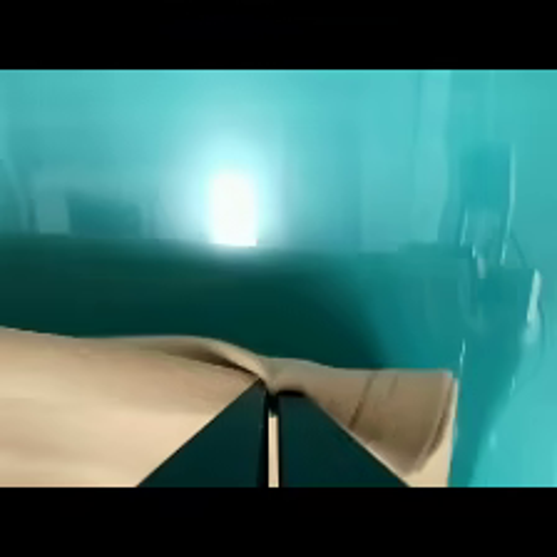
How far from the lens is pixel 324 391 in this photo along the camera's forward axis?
0.498 feet

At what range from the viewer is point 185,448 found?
0.12 m

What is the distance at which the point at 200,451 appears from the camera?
0.384ft

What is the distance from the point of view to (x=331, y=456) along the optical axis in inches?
4.70

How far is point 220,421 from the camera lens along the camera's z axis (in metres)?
0.13
